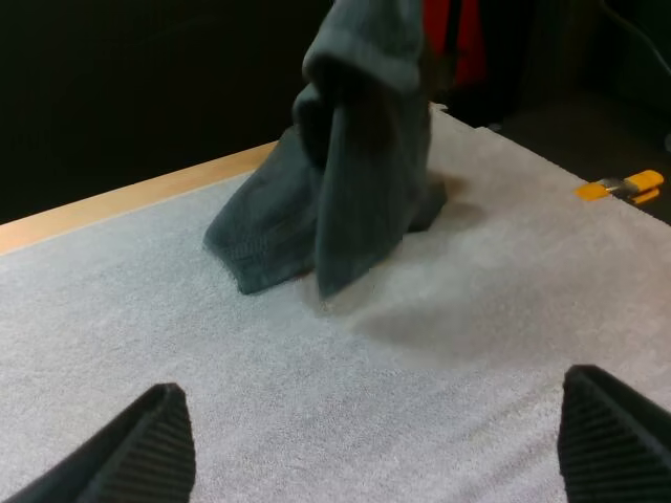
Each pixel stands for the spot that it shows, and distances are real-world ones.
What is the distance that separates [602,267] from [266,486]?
420 millimetres

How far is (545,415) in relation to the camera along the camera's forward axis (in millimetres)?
524

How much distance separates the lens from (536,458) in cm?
49.2

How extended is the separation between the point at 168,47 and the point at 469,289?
564 mm

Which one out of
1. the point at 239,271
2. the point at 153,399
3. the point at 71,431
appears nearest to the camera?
the point at 153,399

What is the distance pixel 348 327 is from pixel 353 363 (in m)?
0.045

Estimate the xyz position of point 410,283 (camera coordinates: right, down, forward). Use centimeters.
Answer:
(6.3, 2.1, 65.4)

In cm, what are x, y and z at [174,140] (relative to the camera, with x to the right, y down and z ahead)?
(-27.0, -18.9, 99.3)

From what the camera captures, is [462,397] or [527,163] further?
[527,163]

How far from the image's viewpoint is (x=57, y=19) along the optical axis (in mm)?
821

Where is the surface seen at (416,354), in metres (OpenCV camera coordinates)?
(0.061, 0.083, 0.575)

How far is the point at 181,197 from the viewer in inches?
30.32

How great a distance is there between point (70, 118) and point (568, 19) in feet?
3.242

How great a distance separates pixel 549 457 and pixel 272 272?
0.316 meters

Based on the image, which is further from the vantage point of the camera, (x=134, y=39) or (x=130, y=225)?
(x=134, y=39)

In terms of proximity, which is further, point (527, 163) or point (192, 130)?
point (192, 130)

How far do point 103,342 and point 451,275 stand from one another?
0.345m

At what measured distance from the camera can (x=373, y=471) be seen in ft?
1.578

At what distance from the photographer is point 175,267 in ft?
2.194

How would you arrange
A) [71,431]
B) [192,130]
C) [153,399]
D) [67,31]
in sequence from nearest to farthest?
1. [153,399]
2. [71,431]
3. [67,31]
4. [192,130]

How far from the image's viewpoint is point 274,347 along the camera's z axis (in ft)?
1.906

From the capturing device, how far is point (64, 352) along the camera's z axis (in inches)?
22.56

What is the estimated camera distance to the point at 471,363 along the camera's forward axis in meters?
0.568
